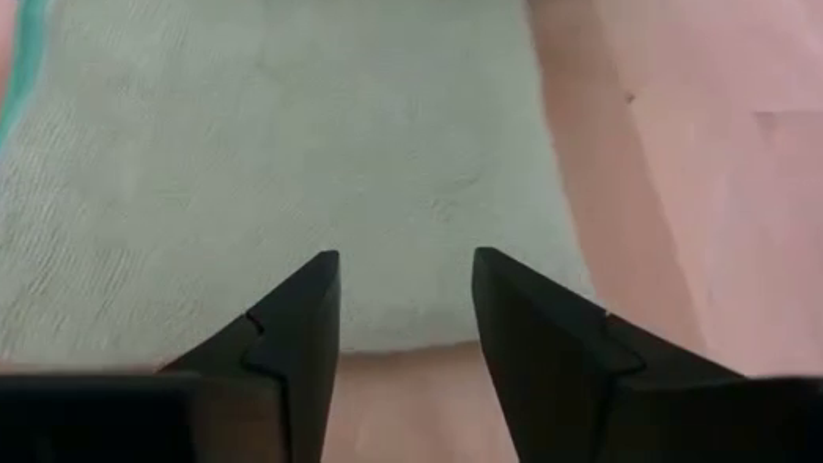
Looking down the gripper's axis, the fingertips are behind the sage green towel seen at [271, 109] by 98 mm.
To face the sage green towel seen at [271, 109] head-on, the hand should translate 44 mm left and 13 mm up.
